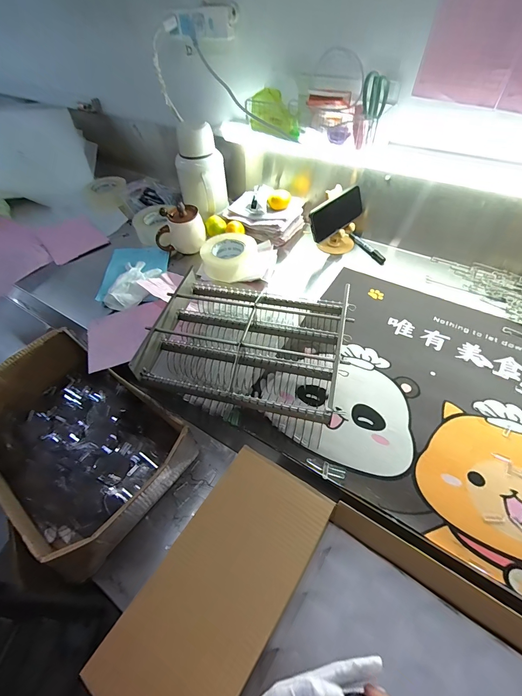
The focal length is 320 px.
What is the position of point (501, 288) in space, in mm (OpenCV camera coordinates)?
(519, -129, 694)

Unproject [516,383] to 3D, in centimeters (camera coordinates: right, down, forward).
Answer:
(44.4, 6.1, 56.0)

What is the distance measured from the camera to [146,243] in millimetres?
947

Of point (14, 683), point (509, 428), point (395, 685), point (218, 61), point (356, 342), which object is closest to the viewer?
point (395, 685)

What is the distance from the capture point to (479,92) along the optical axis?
0.564 m

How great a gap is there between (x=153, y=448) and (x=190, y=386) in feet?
0.769

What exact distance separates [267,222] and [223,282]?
0.639ft

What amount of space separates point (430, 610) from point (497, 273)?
2.183ft

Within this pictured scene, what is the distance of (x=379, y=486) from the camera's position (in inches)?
18.07

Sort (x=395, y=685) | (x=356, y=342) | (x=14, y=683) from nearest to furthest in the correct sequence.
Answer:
1. (x=395, y=685)
2. (x=356, y=342)
3. (x=14, y=683)

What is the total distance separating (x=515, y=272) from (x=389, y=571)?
66.3 cm

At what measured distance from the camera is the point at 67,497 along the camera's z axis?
0.583 meters

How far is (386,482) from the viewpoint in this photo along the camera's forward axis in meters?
0.464

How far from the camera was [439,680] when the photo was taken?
0.420 meters

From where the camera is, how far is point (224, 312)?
0.645 m

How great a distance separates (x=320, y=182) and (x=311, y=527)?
82.5 cm

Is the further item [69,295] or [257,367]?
[69,295]

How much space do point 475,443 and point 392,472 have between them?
0.142 m

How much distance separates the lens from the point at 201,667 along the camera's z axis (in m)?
0.348

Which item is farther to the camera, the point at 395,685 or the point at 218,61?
the point at 218,61

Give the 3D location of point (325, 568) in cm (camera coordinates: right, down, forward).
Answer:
(9.8, 33.4, 48.8)

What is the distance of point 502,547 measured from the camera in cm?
41.2

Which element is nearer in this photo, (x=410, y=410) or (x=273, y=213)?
(x=410, y=410)
